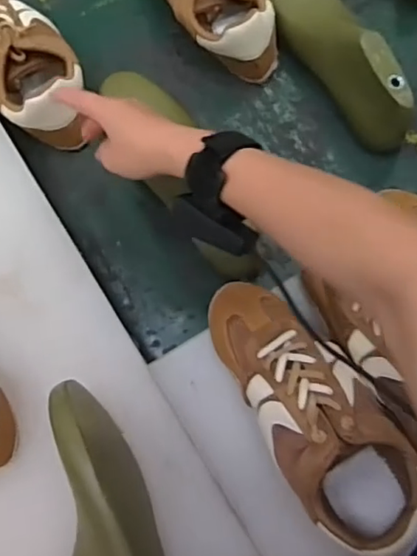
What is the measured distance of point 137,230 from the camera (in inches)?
24.48

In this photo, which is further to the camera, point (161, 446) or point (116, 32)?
point (116, 32)

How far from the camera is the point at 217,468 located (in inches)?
20.21

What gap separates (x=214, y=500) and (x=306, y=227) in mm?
265

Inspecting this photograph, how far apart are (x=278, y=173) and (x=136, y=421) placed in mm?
259

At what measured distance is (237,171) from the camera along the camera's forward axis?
40.7 centimetres

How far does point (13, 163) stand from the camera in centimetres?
60.0

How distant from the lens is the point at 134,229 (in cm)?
62.2

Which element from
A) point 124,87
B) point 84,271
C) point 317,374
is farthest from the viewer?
point 124,87

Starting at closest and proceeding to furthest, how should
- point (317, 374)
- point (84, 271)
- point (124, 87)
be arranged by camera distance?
point (317, 374), point (84, 271), point (124, 87)

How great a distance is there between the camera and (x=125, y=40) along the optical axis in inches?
27.11

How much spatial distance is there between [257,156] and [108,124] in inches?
5.23

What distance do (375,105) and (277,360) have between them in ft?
0.963

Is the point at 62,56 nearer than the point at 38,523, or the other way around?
the point at 38,523

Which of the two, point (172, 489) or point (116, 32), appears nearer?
point (172, 489)

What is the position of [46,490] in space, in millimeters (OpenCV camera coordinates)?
(-139, 181, 504)

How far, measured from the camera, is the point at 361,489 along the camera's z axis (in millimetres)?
501

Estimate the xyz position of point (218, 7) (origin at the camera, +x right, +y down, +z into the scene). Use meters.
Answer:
(0.012, -0.313, 0.666)

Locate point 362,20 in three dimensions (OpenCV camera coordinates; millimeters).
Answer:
(189, -316, 707)

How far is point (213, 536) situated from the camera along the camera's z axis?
49.8 centimetres

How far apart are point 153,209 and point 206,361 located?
0.182m

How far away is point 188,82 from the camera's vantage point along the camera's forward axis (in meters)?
0.681

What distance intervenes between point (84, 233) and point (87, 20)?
0.914 ft
